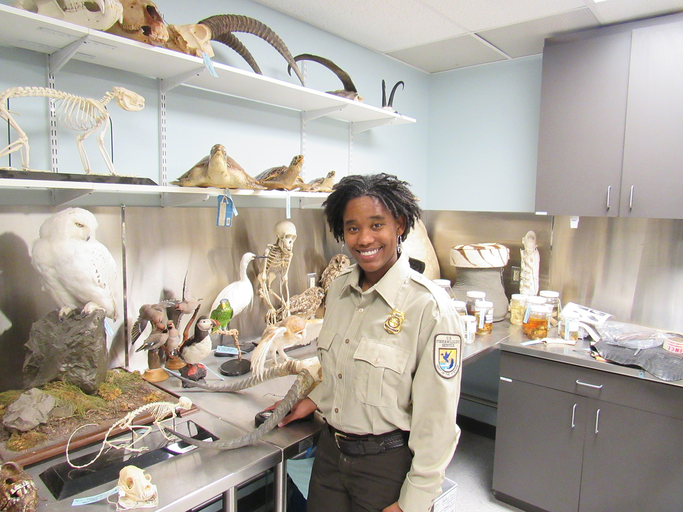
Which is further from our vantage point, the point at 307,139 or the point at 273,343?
the point at 307,139

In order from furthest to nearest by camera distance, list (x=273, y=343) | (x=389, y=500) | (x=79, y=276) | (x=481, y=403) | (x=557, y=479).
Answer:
(x=481, y=403) → (x=557, y=479) → (x=273, y=343) → (x=79, y=276) → (x=389, y=500)

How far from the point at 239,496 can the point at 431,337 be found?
1.73 meters

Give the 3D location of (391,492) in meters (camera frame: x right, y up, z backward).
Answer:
(0.14, -0.64, -1.22)

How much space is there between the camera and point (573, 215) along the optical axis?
2729 millimetres

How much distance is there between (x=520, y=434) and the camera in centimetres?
243

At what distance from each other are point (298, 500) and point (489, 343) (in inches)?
48.5

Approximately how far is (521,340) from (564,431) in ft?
1.61

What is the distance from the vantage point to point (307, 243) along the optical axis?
2668mm

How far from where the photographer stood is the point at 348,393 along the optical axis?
1.27 m

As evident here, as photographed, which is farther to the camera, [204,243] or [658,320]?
[658,320]

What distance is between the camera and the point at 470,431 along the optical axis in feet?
11.2

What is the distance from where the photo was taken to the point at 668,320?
8.78 feet

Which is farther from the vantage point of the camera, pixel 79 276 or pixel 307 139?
pixel 307 139

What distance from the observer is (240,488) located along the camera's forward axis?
2.32 meters

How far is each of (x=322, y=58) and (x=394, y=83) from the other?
94 cm

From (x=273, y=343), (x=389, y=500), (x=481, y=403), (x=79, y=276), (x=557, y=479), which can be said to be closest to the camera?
(x=389, y=500)

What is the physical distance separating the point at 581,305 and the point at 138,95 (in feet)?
9.19

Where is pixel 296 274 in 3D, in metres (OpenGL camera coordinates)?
(-0.26, -0.10, -2.61)

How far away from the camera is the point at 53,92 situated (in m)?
1.47

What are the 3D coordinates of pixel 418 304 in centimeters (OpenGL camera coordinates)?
(21, -13, -124)

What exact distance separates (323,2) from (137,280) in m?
1.65

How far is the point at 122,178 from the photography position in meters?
1.61
